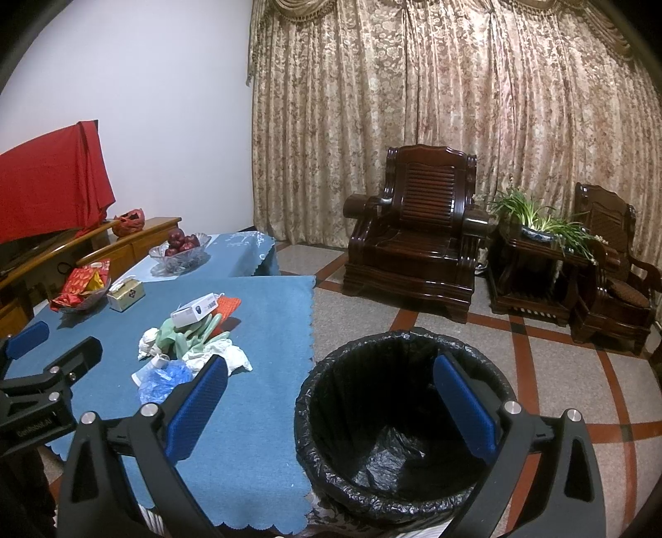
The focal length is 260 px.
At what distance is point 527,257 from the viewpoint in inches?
50.68

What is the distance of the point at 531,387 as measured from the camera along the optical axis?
2.698 ft

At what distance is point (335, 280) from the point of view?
1.860m

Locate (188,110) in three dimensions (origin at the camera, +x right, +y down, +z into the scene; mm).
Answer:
(-1279, -1541, 1618)

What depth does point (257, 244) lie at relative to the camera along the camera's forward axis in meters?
1.213

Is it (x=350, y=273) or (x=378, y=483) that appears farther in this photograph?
(x=350, y=273)

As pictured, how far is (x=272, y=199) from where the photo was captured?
261.8cm

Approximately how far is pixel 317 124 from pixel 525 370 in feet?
8.206

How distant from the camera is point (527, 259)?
51.47 inches

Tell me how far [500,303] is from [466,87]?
5.520 feet

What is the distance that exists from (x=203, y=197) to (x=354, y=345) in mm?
2271

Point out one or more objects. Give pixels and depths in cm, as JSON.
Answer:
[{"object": "lined bin", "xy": [397, 418], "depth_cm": 50.5}]

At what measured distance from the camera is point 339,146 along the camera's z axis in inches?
82.85

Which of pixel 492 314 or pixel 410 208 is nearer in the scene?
pixel 492 314

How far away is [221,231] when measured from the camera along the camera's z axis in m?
2.403

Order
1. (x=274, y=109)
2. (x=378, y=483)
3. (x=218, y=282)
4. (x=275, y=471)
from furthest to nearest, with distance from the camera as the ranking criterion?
(x=274, y=109) → (x=218, y=282) → (x=378, y=483) → (x=275, y=471)

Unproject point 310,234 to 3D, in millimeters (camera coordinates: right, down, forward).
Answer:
(-206, -498, 2582)

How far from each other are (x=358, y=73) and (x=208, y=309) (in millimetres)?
2343
